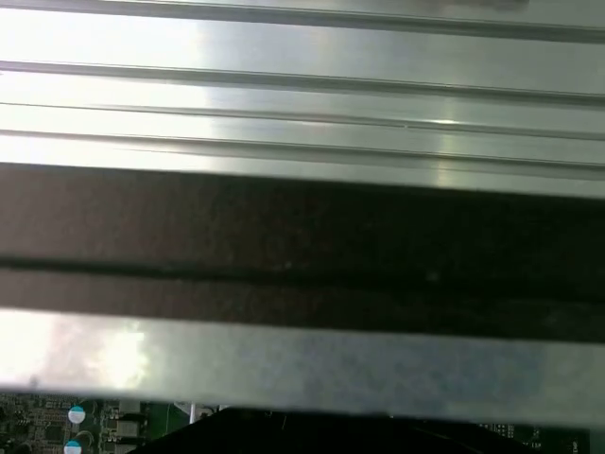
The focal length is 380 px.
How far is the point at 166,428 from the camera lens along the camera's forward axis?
0.571ft

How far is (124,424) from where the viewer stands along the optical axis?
0.548 feet

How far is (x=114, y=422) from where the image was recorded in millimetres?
173

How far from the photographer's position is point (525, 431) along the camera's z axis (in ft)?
0.57

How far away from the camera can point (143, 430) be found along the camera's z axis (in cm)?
17.2

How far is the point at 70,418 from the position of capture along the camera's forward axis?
16.6 cm
